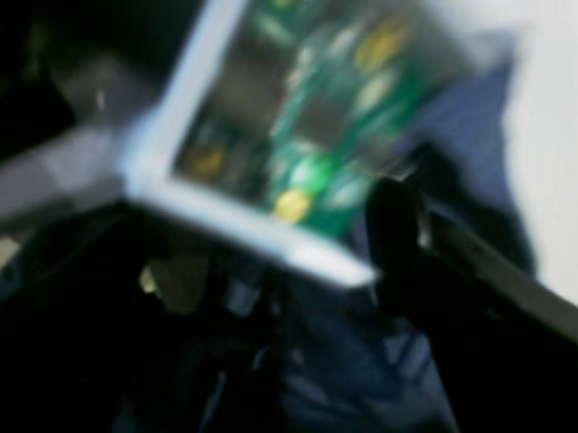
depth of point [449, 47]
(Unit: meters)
Around 0.149m.
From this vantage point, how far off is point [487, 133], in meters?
The camera is 0.145m from point [487, 133].
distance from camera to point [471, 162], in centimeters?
Somewhere near 14.1cm.
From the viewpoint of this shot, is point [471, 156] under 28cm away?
yes
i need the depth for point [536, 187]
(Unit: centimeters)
About 16.3cm.
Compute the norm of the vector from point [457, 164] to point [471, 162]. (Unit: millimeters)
Roughly 7mm.
